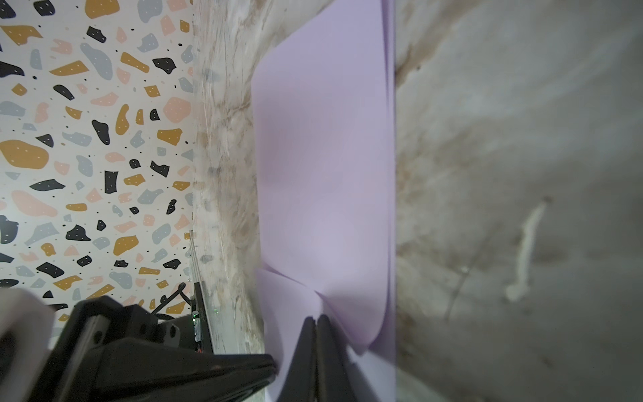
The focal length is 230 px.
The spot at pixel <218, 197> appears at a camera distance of 288 mm.
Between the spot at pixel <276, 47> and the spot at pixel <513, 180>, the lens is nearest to the spot at pixel <513, 180>.
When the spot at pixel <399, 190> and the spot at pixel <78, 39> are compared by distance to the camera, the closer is the spot at pixel <399, 190>.
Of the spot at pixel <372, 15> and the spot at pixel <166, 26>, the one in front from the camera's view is the spot at pixel <372, 15>.
